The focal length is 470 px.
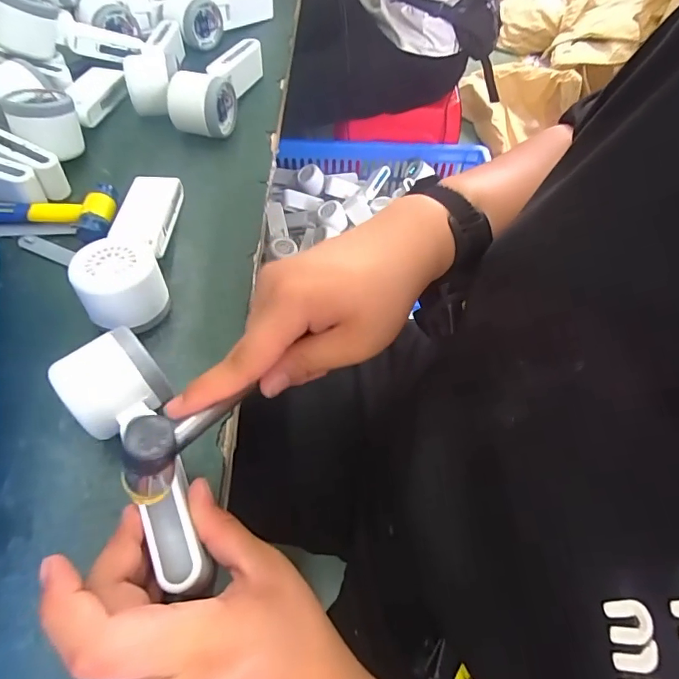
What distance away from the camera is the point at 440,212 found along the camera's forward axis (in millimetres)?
301

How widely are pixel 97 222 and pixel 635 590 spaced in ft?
1.43

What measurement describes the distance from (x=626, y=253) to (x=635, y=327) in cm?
3.5

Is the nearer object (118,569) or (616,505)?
(616,505)

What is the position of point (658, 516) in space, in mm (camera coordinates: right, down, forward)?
(122, 67, 177)

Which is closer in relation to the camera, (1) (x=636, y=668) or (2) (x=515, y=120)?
(1) (x=636, y=668)

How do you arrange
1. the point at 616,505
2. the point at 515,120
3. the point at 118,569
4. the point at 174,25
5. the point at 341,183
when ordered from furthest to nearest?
the point at 515,120 → the point at 341,183 → the point at 174,25 → the point at 118,569 → the point at 616,505

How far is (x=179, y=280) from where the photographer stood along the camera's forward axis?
0.40m

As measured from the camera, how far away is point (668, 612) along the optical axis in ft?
0.53

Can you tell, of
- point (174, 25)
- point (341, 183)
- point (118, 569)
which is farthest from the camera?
point (341, 183)

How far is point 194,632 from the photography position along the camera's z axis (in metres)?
0.20

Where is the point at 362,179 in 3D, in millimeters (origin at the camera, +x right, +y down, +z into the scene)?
(58, -396, 1132)

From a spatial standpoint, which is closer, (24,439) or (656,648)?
(656,648)

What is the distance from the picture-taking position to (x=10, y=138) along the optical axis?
425 millimetres

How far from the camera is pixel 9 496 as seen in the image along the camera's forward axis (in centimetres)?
30.2

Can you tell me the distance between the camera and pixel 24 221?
416 mm

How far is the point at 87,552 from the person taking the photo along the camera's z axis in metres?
0.29

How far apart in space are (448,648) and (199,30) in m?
0.70

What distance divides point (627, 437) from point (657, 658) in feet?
0.25

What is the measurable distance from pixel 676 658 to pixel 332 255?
0.23 metres

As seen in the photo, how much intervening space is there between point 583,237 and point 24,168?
17.58 inches

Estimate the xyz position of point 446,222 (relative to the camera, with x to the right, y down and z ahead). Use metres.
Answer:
(0.070, -0.076, 0.296)

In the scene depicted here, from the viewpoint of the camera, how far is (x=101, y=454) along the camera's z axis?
1.030 ft
